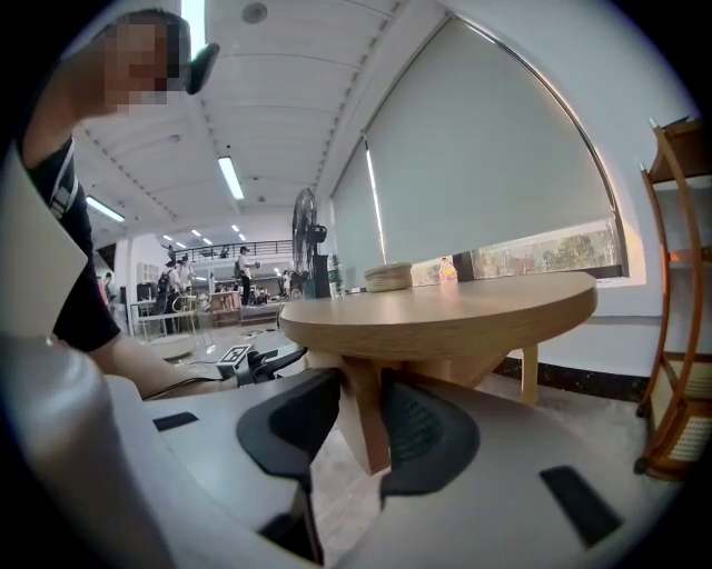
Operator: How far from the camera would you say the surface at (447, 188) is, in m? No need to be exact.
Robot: 1.0
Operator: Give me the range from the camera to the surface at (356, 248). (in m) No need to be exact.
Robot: 2.7
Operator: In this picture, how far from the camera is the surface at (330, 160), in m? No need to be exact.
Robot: 2.6
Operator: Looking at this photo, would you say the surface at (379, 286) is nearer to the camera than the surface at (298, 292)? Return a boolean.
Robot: True
